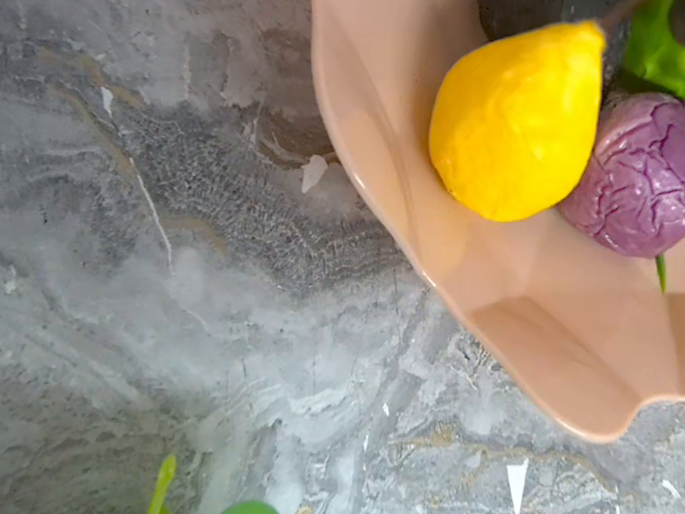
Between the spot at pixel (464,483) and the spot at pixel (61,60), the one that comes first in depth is the spot at pixel (61,60).
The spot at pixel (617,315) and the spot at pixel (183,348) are 14.4 cm apart.
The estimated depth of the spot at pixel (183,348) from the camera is 19.5 cm.
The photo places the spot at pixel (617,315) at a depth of 20.7 cm.
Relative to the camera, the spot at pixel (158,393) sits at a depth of 19.2 cm.
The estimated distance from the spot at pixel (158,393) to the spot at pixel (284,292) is 4.5 cm.
